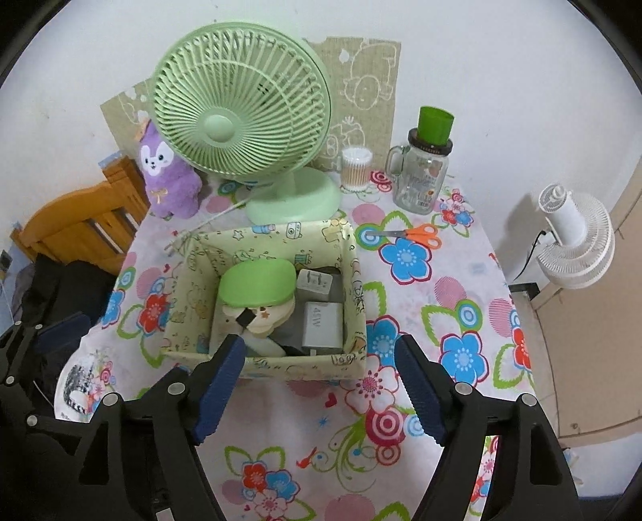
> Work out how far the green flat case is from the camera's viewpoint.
27.3 centimetres
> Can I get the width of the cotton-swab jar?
5.4 centimetres
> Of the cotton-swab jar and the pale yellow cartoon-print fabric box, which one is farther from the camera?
the cotton-swab jar
